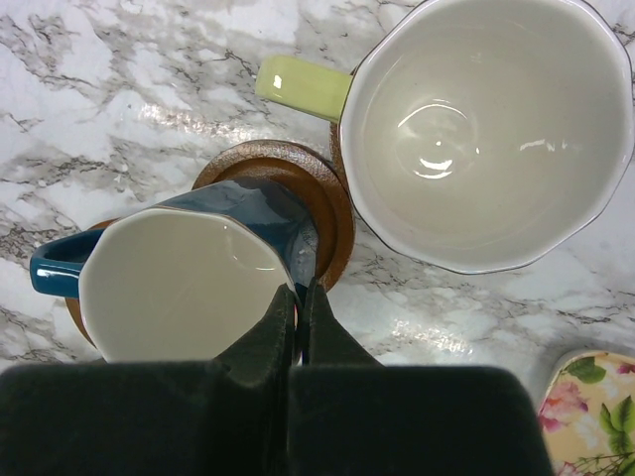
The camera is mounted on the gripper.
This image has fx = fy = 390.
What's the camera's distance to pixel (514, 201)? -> Approx. 12.3 cm.
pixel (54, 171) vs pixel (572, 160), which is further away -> Pixel (54, 171).
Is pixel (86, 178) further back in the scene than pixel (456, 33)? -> Yes.
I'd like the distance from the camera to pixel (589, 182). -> Approx. 11.3 cm.
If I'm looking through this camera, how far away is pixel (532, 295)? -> Approx. 24.0 cm.
